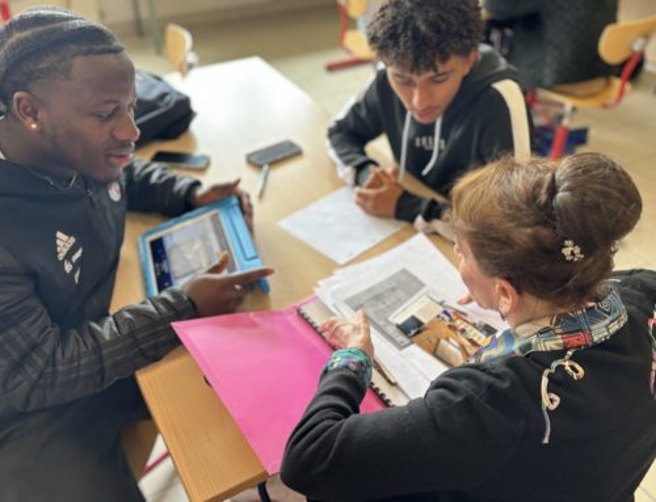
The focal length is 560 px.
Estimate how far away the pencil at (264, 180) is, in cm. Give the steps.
Edge pixels: (266, 164), (258, 200)
Real size across the line of sight ≈ 9.5 cm
Apparent size = sqrt((266 - 258)^2 + (200 - 164)^2) = 37 px
Depth = focal length * real size / apparent size = 560 * 9.5 / 37 = 143.8 cm
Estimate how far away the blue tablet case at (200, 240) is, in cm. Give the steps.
Edge pixels: (139, 260), (250, 231)
Real size across the line of sight ≈ 25.1 cm
Apparent size = sqrt((250 - 139)^2 + (260 - 231)^2) = 115 px
Depth = focal length * real size / apparent size = 560 * 25.1 / 115 = 122.2 cm
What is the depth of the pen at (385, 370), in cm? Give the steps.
Edge pixels: (373, 360), (397, 385)
Real size across the line of sight ≈ 5.5 cm
Apparent size = sqrt((397 - 373)^2 + (385 - 360)^2) = 35 px
Depth = focal length * real size / apparent size = 560 * 5.5 / 35 = 88.0 cm
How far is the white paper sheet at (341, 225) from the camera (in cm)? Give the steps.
Edge pixels: (279, 222), (404, 225)
Real size across the line of sight ≈ 28.5 cm
Apparent size = sqrt((404 - 279)^2 + (225 - 222)^2) = 125 px
Depth = focal length * real size / apparent size = 560 * 28.5 / 125 = 127.7 cm
